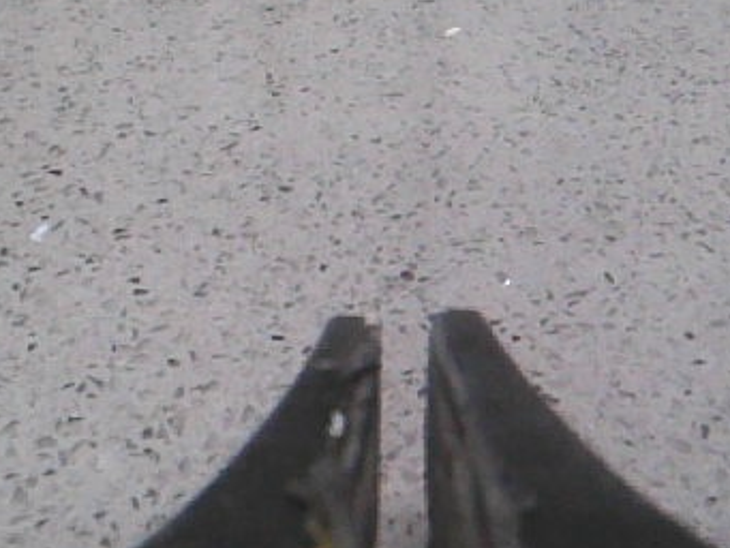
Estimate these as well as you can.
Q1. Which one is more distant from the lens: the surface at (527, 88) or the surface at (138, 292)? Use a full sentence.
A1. Of the surface at (527, 88) and the surface at (138, 292), the camera is farther from the surface at (527, 88).

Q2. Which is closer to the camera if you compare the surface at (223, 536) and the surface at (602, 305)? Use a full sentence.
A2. Between the surface at (223, 536) and the surface at (602, 305), the one that comes first in depth is the surface at (223, 536).

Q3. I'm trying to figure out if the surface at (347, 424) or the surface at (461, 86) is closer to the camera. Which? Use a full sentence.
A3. Of the surface at (347, 424) and the surface at (461, 86), the camera is closer to the surface at (347, 424).

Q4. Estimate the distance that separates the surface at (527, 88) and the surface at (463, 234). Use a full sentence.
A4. In the real scene, the surface at (527, 88) and the surface at (463, 234) are separated by 5.9 centimetres, point to point.

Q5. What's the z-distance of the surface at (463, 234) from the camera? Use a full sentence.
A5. The estimated depth of the surface at (463, 234) from the camera is 20.8 centimetres.

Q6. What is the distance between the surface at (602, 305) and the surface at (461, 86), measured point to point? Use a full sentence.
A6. In the real scene, the surface at (602, 305) and the surface at (461, 86) are separated by 7.6 centimetres, point to point.

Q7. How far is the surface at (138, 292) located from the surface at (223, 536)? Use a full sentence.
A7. The 3D distance between the surface at (138, 292) and the surface at (223, 536) comes to 12.3 centimetres.

